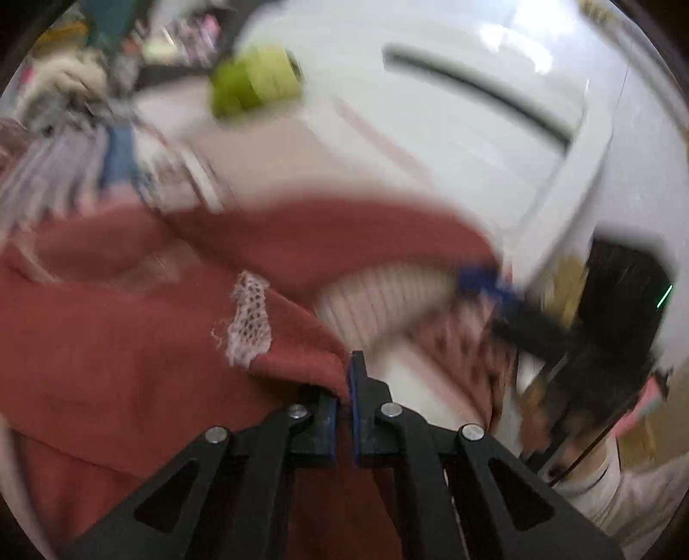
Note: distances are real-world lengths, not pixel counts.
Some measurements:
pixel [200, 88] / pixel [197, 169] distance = 23.2 inches
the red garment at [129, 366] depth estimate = 5.6 inches
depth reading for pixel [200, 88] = 25.2 inches
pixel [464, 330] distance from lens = 13.0 inches
